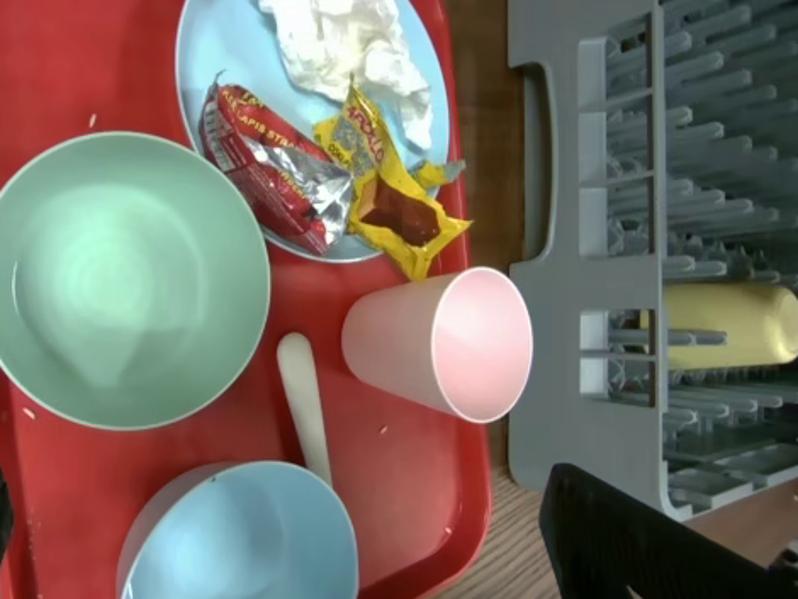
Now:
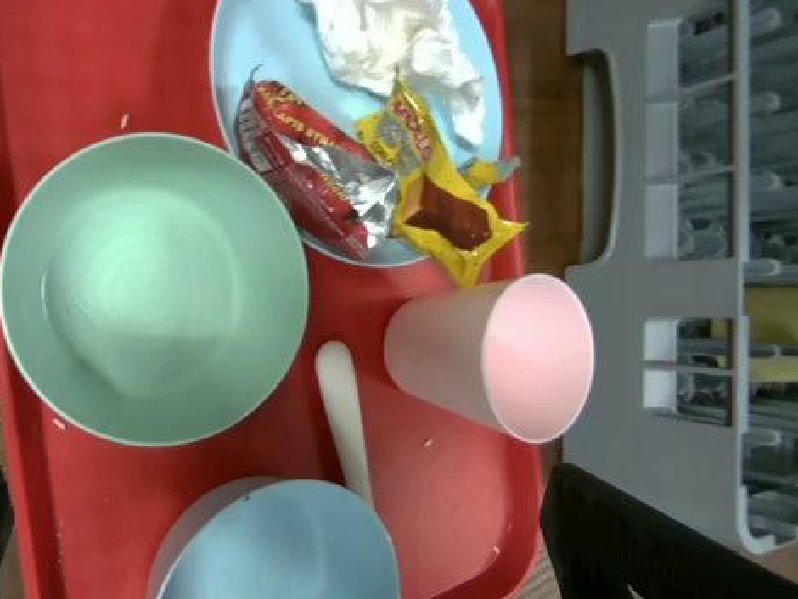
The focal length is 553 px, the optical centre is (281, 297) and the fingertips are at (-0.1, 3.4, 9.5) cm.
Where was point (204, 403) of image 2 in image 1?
[171, 390]
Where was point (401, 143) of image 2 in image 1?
[356, 146]
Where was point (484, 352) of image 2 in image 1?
[433, 341]
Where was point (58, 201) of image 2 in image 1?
[28, 197]
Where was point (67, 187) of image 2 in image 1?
[37, 183]
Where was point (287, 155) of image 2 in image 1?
[250, 155]
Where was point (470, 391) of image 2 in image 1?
[422, 378]
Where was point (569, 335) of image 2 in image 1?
[510, 323]
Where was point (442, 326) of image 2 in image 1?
[395, 317]
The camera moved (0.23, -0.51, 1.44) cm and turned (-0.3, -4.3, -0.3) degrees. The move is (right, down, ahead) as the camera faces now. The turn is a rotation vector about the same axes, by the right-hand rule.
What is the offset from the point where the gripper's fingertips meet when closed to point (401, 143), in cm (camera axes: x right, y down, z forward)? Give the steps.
Match in image 1: (356, 146)
Lens distortion: small
With the camera's turn undone = (356, 146) rotated by (0.3, 4.3, 0.3) degrees = (400, 141)
Shift in y = 141 - 143 = -2 px, too small to triangulate
Depth: about 28.0 cm
Right of the camera = (x - centre x) * depth / focal length = (401 - 281) * 28.0 / 553 = 6.1 cm
Down from the camera = (y - centre y) * depth / focal length = (143 - 297) * 28.0 / 553 = -7.8 cm
From the fingertips = (right, down, depth) - fingertips = (6.1, -7.8, 28.0) - (-0.1, 3.4, 9.5) = (6.2, -11.2, 18.5) cm
Between the fingers? no
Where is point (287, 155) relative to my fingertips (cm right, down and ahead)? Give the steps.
Match in image 1: (250, 155)
Lens distortion: small
With the camera's turn undone = (250, 155) rotated by (0.3, 4.3, 0.3) degrees = (292, 152)
Shift in x = 292 - 287 = 5 px, too small to triangulate
Depth: about 23.4 cm
Right of the camera = (x - centre x) * depth / focal length = (287 - 281) * 23.4 / 553 = 0.3 cm
Down from the camera = (y - centre y) * depth / focal length = (155 - 297) * 23.4 / 553 = -6.0 cm
From the fingertips = (right, down, depth) - fingertips = (0.3, -6.0, 23.4) - (-0.1, 3.4, 9.5) = (0.4, -9.4, 13.9) cm
Between the fingers? no
